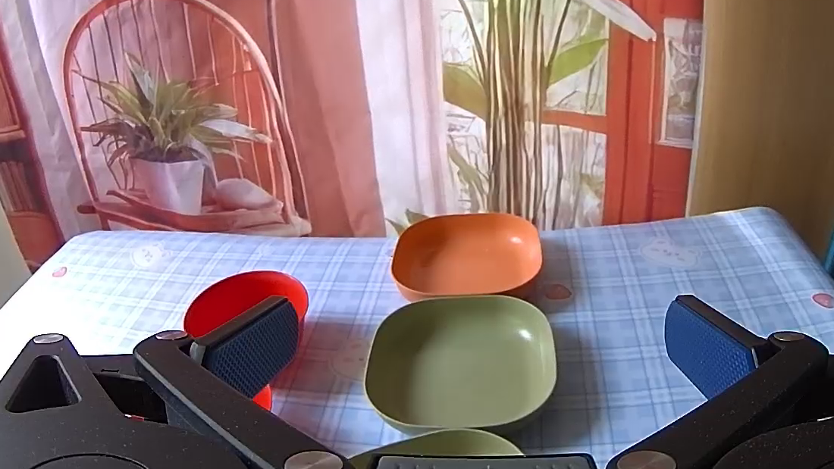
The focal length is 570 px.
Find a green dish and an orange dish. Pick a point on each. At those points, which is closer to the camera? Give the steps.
Green dish: at (461, 361), depth ≈ 46.1 cm
Orange dish: at (467, 263), depth ≈ 59.8 cm
Comparison: 46.1 < 59.8
Closer: green dish
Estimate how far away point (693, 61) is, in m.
0.608
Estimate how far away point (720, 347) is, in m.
0.102
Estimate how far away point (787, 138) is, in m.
0.669
